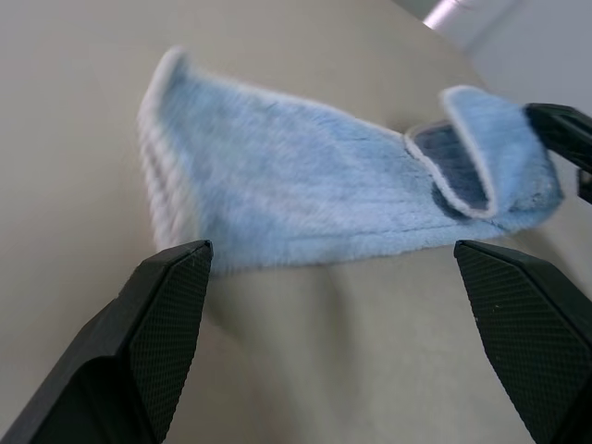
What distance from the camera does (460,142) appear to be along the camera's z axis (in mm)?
264

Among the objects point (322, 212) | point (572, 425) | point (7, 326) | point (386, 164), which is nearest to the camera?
point (572, 425)

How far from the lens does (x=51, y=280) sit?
10.4 centimetres

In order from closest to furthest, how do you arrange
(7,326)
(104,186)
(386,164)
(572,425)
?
(572,425)
(7,326)
(104,186)
(386,164)

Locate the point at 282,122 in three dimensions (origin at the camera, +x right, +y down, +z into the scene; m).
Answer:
(-0.007, -0.054, 0.196)

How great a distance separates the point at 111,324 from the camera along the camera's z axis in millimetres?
62

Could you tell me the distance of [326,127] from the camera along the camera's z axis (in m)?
0.216

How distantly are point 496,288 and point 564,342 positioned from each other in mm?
23

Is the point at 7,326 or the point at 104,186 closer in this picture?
the point at 7,326

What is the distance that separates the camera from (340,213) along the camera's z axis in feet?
0.601

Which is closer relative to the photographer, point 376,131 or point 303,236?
point 303,236

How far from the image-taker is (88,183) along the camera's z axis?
4.95 inches

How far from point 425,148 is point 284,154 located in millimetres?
128

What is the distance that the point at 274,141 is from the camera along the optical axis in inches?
7.27

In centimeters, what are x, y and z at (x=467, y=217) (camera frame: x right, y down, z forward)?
(12.4, -0.4, 26.2)

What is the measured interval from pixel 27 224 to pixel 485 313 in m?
0.131

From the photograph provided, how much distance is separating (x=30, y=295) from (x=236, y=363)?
0.063 metres

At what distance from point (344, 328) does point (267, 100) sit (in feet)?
0.411

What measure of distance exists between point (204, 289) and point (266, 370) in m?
0.046

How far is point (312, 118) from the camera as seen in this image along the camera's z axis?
213mm

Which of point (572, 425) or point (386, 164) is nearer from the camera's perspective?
point (572, 425)

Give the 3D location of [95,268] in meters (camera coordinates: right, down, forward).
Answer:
(-0.062, 0.014, 0.112)

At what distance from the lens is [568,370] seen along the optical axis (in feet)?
0.201
